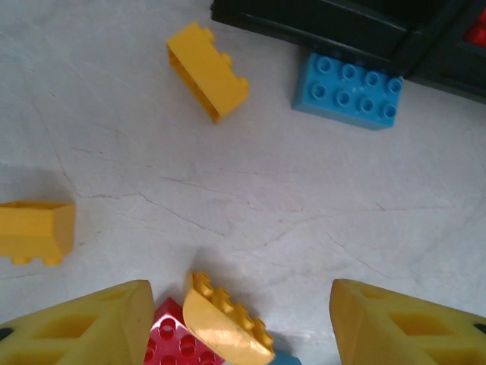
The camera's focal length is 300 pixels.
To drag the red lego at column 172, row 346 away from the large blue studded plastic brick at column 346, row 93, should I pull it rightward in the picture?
no

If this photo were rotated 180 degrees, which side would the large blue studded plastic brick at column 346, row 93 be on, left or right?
left

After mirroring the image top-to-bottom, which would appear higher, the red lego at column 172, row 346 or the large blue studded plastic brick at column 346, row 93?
the red lego

